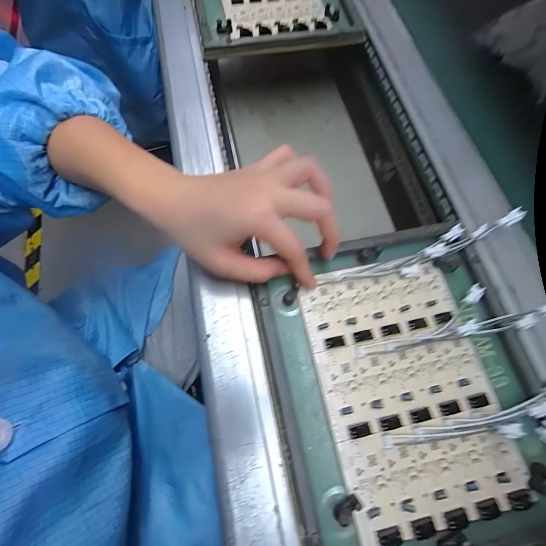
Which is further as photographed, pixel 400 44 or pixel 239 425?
pixel 400 44

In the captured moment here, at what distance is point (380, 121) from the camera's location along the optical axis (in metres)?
0.38

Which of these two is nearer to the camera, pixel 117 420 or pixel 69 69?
pixel 69 69

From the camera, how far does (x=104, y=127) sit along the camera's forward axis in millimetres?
244

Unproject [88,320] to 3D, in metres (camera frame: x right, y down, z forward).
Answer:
(-0.256, 0.065, 0.410)

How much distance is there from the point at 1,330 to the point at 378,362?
0.938ft

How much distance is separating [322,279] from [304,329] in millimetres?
47

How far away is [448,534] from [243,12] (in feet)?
1.85

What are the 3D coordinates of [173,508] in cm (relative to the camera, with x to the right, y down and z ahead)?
(-11.9, 28.2, 35.3)

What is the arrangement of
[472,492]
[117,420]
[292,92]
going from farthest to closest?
[292,92] → [117,420] → [472,492]

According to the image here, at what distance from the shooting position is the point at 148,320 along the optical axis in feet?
1.41

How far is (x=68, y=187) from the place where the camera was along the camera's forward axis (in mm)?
266

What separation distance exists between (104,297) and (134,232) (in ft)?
2.62

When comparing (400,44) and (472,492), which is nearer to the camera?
(472,492)

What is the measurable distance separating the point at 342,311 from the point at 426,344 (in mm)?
73

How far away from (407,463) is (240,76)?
0.56m

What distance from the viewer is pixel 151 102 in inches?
31.02

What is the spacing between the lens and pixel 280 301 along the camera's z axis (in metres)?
0.25

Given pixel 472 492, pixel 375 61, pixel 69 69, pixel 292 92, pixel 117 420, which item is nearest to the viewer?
pixel 472 492

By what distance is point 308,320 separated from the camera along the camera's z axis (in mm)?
250

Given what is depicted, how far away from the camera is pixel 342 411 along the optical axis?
8.87 inches

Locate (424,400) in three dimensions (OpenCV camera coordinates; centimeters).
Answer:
(11.7, 9.9, 22.8)

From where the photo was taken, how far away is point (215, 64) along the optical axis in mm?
472
